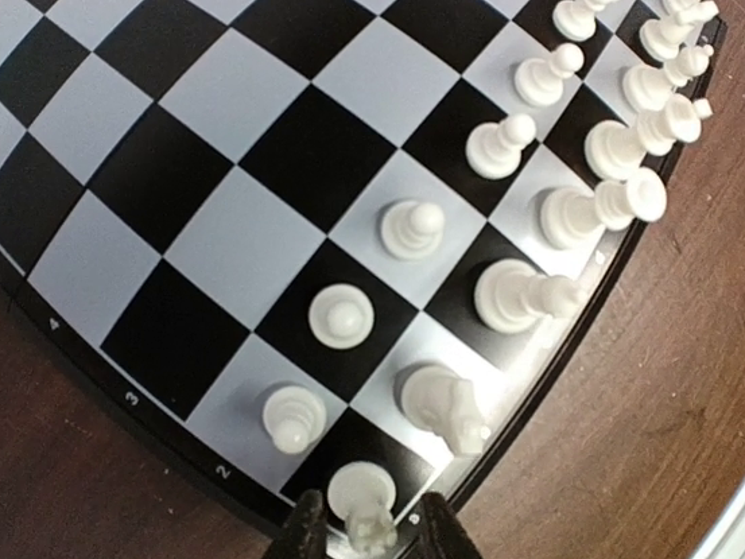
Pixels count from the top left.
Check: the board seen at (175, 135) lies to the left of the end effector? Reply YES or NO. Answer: YES
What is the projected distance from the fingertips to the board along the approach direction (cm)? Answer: 5.7
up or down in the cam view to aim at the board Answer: up
